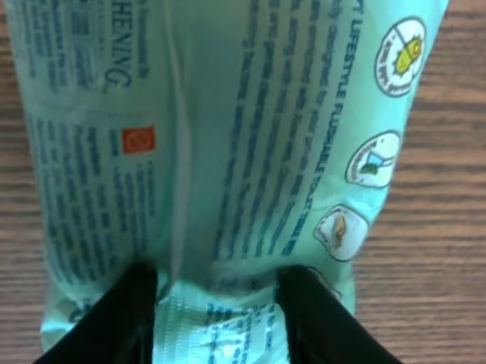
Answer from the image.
Q: What's the left-right separation from the fingertips to the teal packet at (222, 32)? Report lengths in cm.
A: Left 0.1 cm
Q: To point directly at the teal packet at (222, 32), which way does the arm need to shift in the wrist camera view, upward or downward?
A) down B) up
A: B
